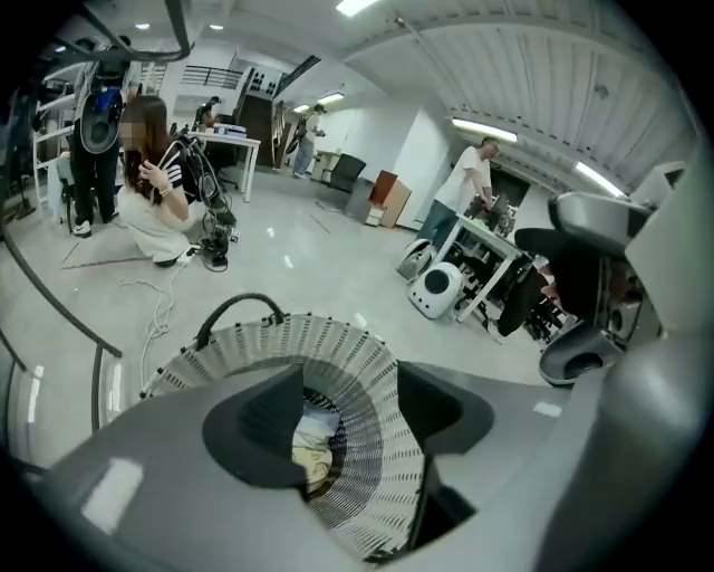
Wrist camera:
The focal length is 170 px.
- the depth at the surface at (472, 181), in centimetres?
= 135.1
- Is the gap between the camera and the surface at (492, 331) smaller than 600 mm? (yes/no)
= No.
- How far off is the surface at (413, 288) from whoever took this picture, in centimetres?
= 127.1
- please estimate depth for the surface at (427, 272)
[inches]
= 47.3
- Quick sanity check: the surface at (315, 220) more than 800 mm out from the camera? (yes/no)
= Yes.
